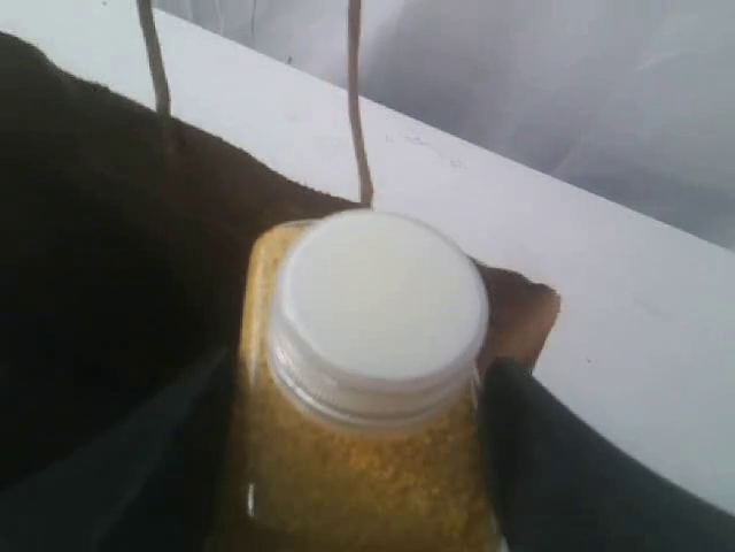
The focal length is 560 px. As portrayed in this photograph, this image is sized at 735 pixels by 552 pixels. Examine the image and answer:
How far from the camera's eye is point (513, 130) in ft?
2.203

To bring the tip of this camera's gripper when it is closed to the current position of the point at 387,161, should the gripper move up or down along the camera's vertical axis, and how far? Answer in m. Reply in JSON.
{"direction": "up", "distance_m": 0.120}

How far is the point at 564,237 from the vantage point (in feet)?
1.735

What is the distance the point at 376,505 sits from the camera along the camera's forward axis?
102mm

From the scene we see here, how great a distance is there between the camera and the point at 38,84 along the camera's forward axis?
19.2 centimetres

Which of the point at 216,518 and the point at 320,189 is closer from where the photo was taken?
the point at 216,518

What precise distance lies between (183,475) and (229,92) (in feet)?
1.725

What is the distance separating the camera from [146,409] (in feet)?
0.291

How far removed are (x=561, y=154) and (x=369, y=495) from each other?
2.101ft

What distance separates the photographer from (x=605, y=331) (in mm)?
483

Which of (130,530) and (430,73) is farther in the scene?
(430,73)

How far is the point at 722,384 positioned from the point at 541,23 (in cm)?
36.6

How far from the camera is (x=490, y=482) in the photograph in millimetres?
111

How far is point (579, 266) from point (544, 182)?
9.5 cm

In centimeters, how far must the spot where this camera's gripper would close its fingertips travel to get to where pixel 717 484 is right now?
42.8

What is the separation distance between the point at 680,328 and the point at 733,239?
0.762 ft

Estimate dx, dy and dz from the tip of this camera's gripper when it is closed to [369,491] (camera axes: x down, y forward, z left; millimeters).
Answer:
(11, -17, -1)

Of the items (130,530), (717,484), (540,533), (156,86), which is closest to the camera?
(130,530)

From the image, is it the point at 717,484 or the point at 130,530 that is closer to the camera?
the point at 130,530

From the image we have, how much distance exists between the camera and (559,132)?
0.654 m

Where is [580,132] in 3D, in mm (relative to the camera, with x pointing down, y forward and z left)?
(-134, 646, -243)

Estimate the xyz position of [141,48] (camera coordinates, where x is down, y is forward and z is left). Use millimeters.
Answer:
(-201, 569, 223)

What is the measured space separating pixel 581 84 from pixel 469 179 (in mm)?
169

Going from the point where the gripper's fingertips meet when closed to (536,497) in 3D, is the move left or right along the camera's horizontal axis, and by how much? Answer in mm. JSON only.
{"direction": "right", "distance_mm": 28}

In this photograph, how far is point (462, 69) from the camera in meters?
0.631

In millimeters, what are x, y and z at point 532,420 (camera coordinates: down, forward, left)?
(29, 96, -28)

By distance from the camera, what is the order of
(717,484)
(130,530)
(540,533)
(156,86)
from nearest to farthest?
(130,530), (540,533), (717,484), (156,86)
